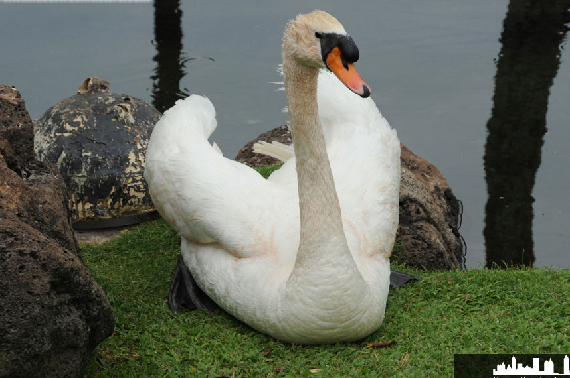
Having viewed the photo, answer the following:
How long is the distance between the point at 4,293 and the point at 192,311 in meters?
1.60

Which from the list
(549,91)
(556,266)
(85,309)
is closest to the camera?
(85,309)

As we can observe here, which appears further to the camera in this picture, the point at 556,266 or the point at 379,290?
the point at 556,266

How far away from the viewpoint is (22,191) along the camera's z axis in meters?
3.32

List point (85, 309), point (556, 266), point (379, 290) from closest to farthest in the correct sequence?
point (85, 309)
point (379, 290)
point (556, 266)

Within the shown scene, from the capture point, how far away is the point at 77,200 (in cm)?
604

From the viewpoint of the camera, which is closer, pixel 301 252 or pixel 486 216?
pixel 301 252

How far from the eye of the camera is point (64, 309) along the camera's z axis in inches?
125

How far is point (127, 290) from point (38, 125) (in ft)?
7.75

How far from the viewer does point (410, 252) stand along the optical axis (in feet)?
18.0

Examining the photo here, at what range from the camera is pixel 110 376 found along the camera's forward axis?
141 inches

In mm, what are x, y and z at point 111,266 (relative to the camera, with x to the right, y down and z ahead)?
(-1225, 553, 5239)

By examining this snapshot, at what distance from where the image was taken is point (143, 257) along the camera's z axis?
17.8 ft

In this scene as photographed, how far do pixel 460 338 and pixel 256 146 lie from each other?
2.19 meters

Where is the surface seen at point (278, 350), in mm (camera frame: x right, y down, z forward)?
(-34, 865, 3947)

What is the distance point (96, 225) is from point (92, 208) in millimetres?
154

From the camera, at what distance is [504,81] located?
9.88 m

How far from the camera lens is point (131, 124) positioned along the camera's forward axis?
6.31 meters

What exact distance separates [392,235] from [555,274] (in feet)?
4.03

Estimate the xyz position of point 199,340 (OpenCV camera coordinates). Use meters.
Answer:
(-0.47, 0.83, 4.03)

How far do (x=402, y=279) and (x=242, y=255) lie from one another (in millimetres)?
1203

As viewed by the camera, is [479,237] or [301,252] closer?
[301,252]

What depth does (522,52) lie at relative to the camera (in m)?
10.7
